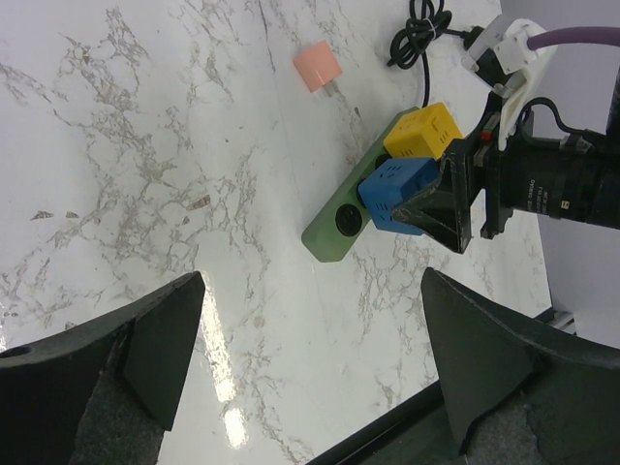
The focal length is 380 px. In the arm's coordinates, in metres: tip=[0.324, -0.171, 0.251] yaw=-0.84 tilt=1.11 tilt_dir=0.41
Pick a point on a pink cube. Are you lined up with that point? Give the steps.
Pink cube: pixel (317, 65)
Spot straight below the gripper: (176, 284)
Error right in the image ≈ 0.134 m
Error up in the image ≈ 0.241 m
Image right, in the arm's axes = (cos(yaw), sin(yaw)) = (cos(-0.84), sin(-0.84)) = (0.667, -0.745)
Image up, in the arm's axes = (-sin(yaw), cos(yaw)) = (0.745, 0.667)
Move = error right × image right + error up × image up = 0.134 × (0.667, -0.745) + 0.241 × (0.745, 0.667) = (0.269, 0.061) m
New position = tip + move = (0.324, -0.171) + (0.269, 0.061) = (0.593, -0.110) m
Distance to move = √(0.269² + 0.061²) = 0.276 m
Lined up (within 0.02 m)? 0.276 ≥ 0.02, so no
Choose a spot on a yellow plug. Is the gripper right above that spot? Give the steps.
Yellow plug: pixel (422, 133)
Spot straight below the gripper: (176, 284)
Error right in the image ≈ 0.233 m
Error up in the image ≈ 0.162 m
Image right, in the arm's axes = (cos(yaw), sin(yaw)) = (cos(-0.84), sin(-0.84)) = (0.667, -0.745)
Image up, in the arm's axes = (-sin(yaw), cos(yaw)) = (0.745, 0.667)
Move = error right × image right + error up × image up = 0.233 × (0.667, -0.745) + 0.162 × (0.745, 0.667) = (0.276, -0.066) m
New position = tip + move = (0.324, -0.171) + (0.276, -0.066) = (0.600, -0.237) m
Distance to move = √(0.276² + (-0.066)²) = 0.284 m
Lined up (within 0.02 m)? 0.284 ≥ 0.02, so no
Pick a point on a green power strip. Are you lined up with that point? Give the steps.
Green power strip: pixel (330, 236)
Spot straight below the gripper: (176, 284)
Error right in the image ≈ 0.154 m
Error up in the image ≈ 0.050 m
Image right, in the arm's axes = (cos(yaw), sin(yaw)) = (cos(-0.84), sin(-0.84)) = (0.667, -0.745)
Image up, in the arm's axes = (-sin(yaw), cos(yaw)) = (0.745, 0.667)
Move = error right × image right + error up × image up = 0.154 × (0.667, -0.745) + 0.050 × (0.745, 0.667) = (0.140, -0.081) m
New position = tip + move = (0.324, -0.171) + (0.140, -0.081) = (0.464, -0.252) m
Distance to move = √(0.140² + (-0.081)²) = 0.162 m
Lined up (within 0.02 m)? 0.162 ≥ 0.02, so no
